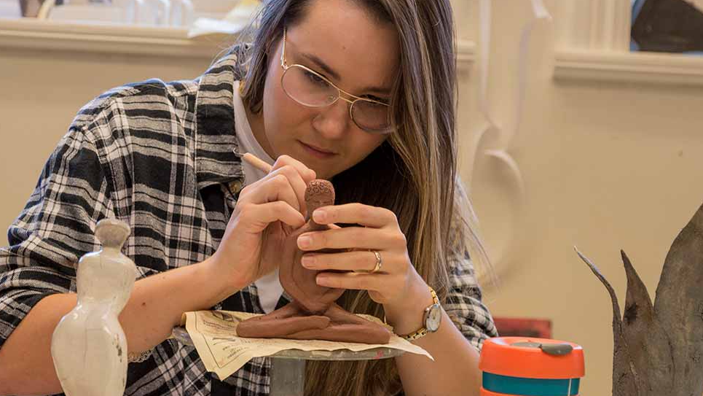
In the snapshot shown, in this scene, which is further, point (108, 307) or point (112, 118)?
point (112, 118)

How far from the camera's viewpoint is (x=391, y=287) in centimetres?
132

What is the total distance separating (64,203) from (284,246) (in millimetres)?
381

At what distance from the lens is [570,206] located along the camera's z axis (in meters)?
2.57

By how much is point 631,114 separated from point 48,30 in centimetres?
135

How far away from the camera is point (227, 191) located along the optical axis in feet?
5.32

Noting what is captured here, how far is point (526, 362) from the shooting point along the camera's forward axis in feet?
3.59

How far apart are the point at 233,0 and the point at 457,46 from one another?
0.57 meters

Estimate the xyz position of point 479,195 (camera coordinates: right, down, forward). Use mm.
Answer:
(297, -5, 2527)

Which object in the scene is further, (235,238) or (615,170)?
(615,170)

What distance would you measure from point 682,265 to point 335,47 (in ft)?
1.97

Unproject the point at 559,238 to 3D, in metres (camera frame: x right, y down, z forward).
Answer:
(0.49, 0.09, 2.57)

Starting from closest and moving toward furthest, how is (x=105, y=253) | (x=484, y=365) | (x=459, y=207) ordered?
(x=105, y=253) → (x=484, y=365) → (x=459, y=207)

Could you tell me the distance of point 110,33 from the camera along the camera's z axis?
2391 mm

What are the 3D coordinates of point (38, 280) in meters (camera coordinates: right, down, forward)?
(-0.41, 0.11, 1.42)

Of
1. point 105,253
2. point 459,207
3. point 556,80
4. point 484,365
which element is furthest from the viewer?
point 556,80

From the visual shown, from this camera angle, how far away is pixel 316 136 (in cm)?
153

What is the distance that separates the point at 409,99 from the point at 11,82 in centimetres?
121

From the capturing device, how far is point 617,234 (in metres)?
2.58

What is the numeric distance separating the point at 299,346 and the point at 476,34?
4.88 ft

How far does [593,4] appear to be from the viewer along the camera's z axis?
2.54m

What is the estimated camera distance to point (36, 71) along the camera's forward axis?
241 centimetres

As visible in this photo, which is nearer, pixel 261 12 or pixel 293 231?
pixel 293 231
